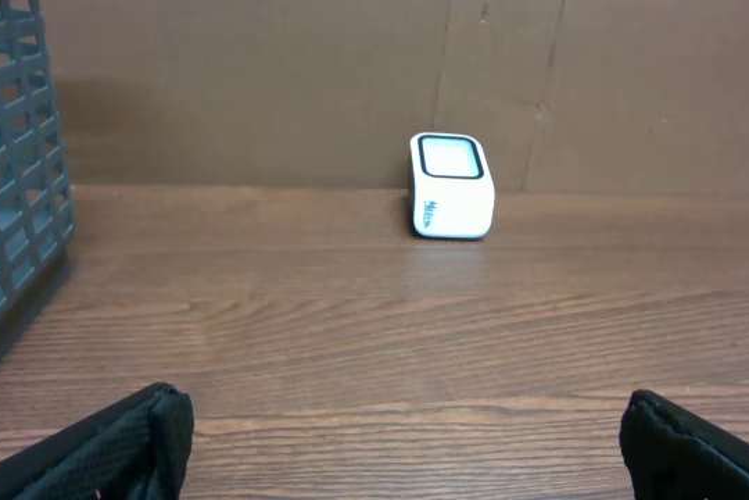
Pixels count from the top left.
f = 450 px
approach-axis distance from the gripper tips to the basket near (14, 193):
22 cm
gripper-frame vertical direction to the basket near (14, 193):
down
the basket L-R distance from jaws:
left 26 cm
